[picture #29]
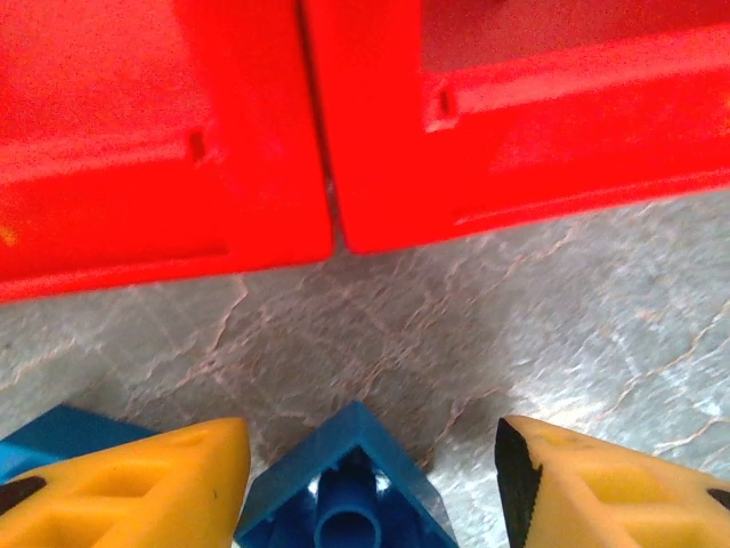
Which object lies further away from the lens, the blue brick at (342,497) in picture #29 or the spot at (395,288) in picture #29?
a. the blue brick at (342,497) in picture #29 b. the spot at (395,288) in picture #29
b. the spot at (395,288) in picture #29
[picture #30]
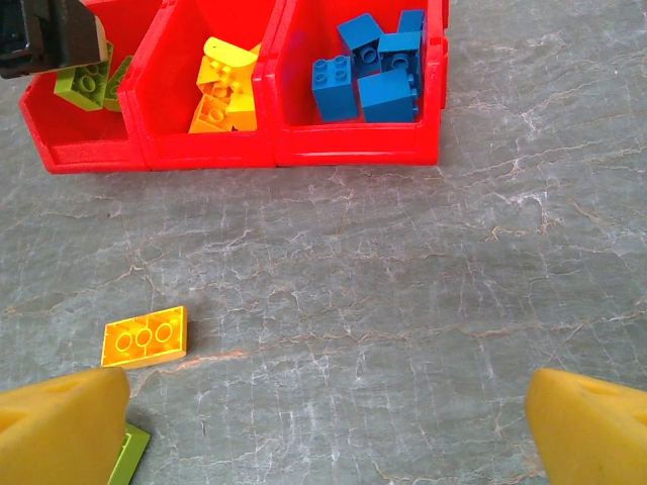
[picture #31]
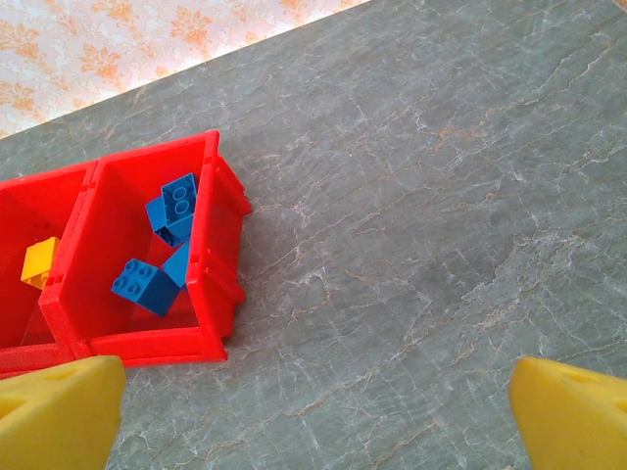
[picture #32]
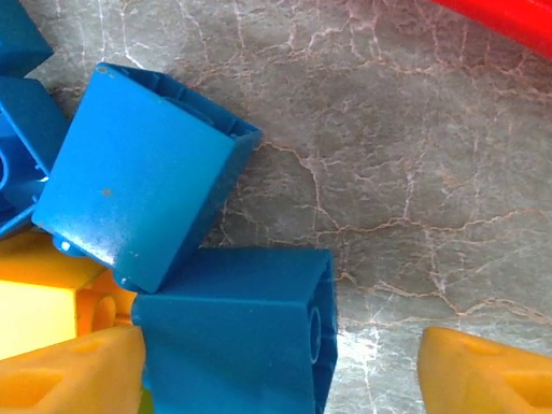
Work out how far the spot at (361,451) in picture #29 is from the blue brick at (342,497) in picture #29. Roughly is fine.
14mm
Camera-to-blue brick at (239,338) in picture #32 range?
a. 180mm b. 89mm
b. 89mm
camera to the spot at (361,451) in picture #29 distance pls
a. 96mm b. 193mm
a. 96mm
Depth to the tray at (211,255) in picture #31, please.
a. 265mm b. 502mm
a. 265mm
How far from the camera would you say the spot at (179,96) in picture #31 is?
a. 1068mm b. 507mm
b. 507mm
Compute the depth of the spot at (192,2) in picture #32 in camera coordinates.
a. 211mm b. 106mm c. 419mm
b. 106mm
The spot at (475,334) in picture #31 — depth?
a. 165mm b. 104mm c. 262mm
c. 262mm
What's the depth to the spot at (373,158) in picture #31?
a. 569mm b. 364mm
b. 364mm
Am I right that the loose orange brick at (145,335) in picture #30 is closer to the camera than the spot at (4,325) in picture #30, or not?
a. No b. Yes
b. Yes
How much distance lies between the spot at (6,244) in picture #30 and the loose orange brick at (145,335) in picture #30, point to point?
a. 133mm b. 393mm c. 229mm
c. 229mm
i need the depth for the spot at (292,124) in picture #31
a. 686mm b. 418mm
b. 418mm
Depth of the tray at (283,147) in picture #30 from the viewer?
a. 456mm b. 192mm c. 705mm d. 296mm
d. 296mm
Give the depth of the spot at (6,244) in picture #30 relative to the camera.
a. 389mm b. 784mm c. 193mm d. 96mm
a. 389mm
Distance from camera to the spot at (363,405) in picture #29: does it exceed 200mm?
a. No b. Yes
a. No
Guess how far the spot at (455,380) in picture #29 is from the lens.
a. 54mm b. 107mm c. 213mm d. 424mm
b. 107mm
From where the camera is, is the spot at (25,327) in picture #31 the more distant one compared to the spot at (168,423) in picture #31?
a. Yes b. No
a. Yes
